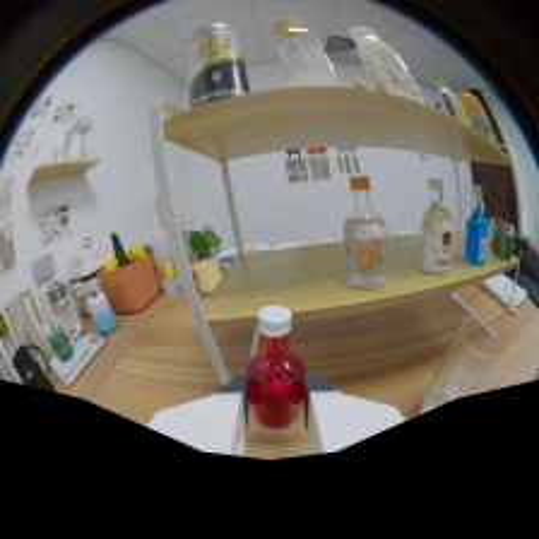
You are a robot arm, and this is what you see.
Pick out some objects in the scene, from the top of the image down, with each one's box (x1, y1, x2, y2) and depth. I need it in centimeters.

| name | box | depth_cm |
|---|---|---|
| wooden shelf | [164, 87, 510, 166] | 15.5 |
| clear bottle with orange cap | [344, 176, 387, 289] | 15.2 |
| clear bottle with white cap | [419, 178, 452, 274] | 14.8 |
| green potted plant | [188, 226, 221, 260] | 132.5 |
| white bottle | [149, 229, 180, 296] | 59.0 |
| wooden shelf | [205, 233, 517, 322] | 21.3 |
| orange basket | [99, 255, 164, 315] | 52.2 |

